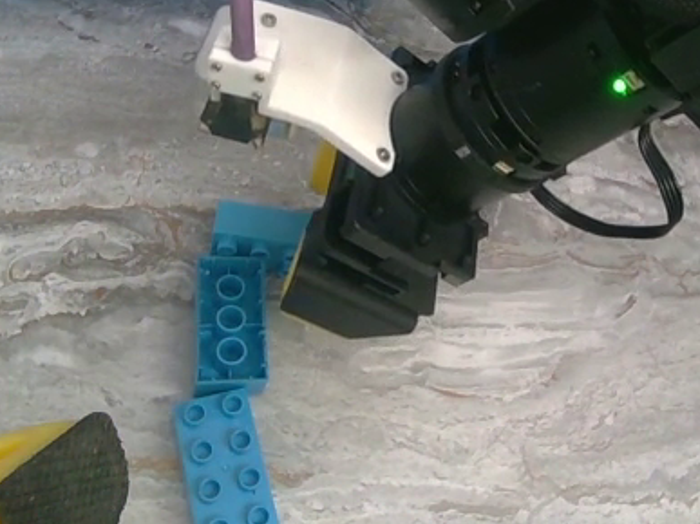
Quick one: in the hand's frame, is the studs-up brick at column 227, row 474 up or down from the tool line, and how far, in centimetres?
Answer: Down 15.9 centimetres.
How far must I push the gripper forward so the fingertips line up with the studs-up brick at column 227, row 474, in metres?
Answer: Around 0.145 metres.
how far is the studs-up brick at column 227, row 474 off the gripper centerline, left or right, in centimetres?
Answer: Left 9.7 centimetres.
